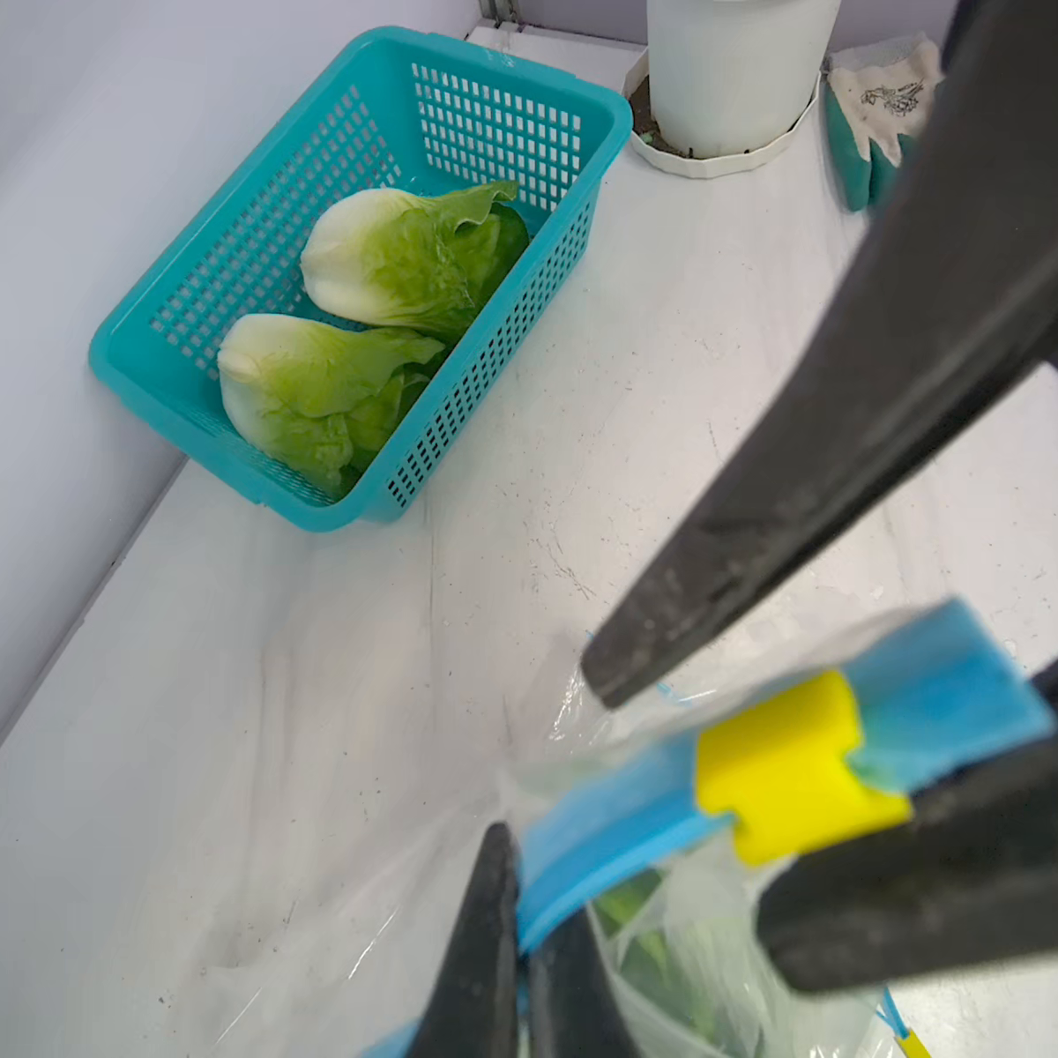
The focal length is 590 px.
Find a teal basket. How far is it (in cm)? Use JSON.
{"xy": [485, 120], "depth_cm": 48.7}
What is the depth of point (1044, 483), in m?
0.377
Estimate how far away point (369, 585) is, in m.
0.438
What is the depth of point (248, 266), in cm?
48.1
